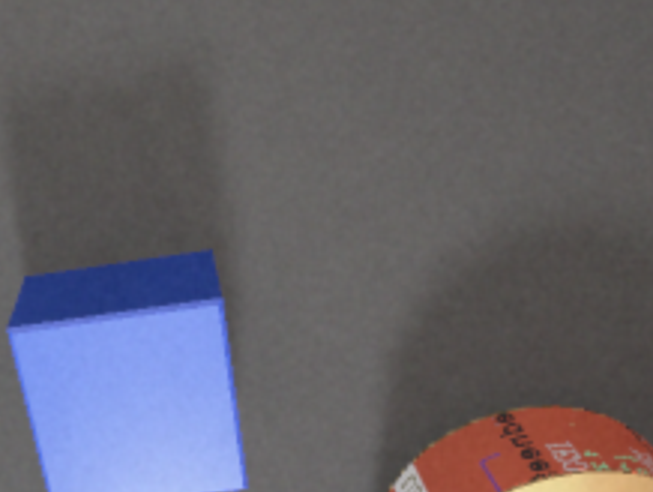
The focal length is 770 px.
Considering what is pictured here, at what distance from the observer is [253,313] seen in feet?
0.664

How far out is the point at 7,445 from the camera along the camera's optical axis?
0.665 feet

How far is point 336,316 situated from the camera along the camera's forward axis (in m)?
0.208

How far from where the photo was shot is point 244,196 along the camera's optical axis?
189 millimetres

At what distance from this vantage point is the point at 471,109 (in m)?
0.193

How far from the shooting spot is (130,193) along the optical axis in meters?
0.183

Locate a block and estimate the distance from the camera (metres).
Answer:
(130, 382), 0.170 metres

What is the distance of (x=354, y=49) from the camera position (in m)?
0.181

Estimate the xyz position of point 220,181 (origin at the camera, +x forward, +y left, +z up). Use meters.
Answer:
(0.186, 0.026, 0.016)

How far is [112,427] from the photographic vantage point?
0.570 feet
